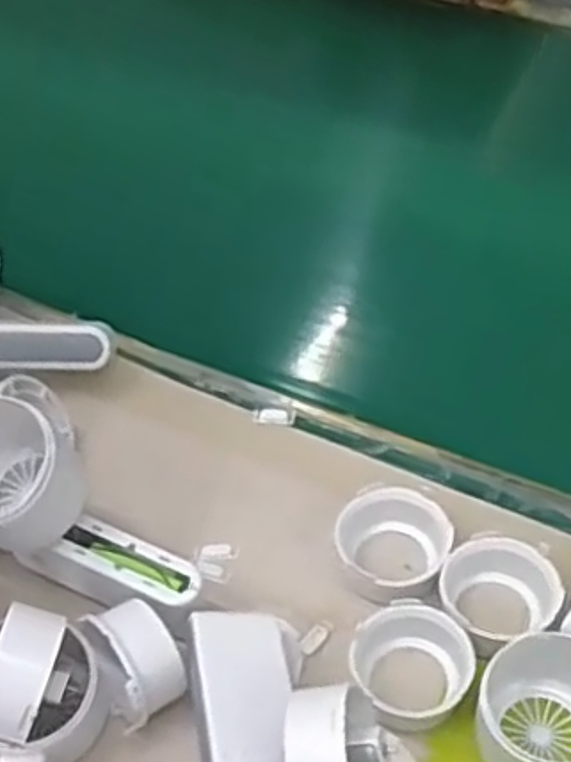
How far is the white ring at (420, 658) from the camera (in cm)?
45.5
